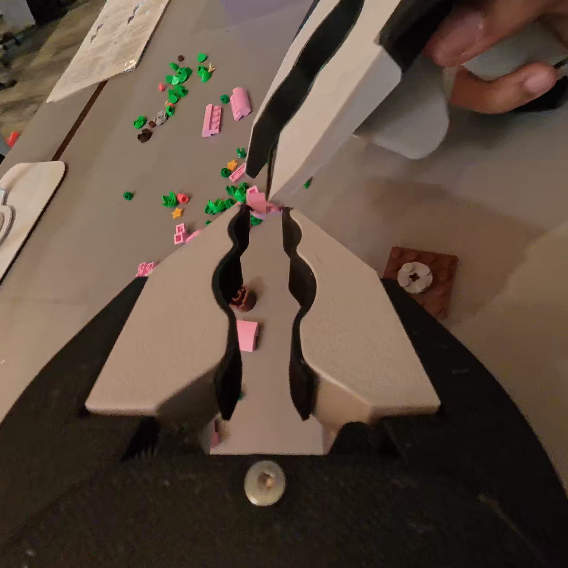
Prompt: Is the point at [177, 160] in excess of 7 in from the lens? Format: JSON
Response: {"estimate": true}

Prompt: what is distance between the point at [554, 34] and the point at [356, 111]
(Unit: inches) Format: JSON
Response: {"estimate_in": 4.1}

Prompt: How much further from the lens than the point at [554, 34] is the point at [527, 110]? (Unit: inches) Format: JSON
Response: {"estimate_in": 1.7}

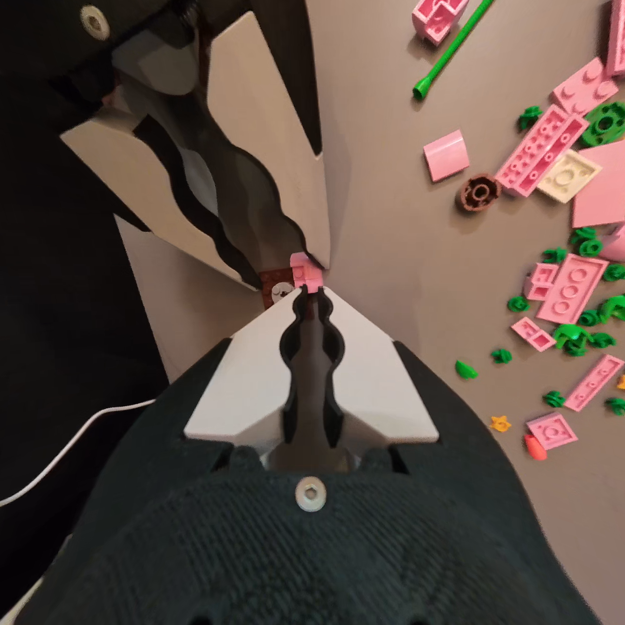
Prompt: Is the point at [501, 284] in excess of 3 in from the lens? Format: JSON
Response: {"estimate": true}

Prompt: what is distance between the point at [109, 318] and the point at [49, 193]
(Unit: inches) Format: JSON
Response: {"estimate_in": 3.6}

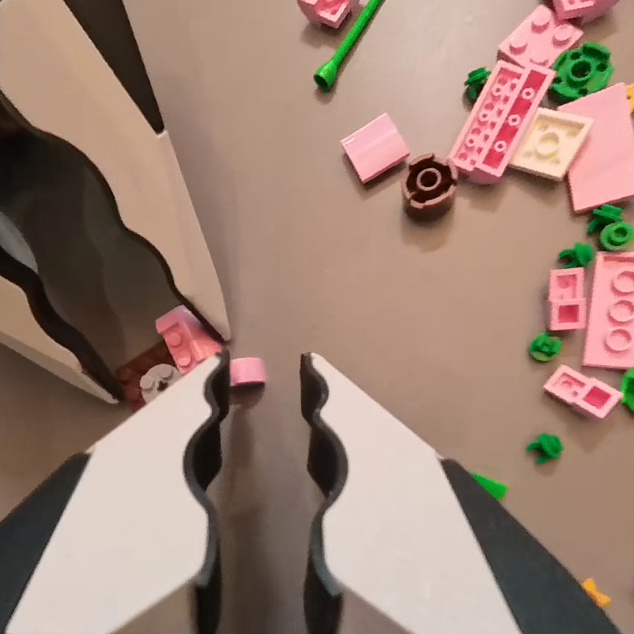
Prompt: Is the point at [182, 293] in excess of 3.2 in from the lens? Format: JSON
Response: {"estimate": true}

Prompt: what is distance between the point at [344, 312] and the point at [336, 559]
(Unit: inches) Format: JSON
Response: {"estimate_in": 4.1}

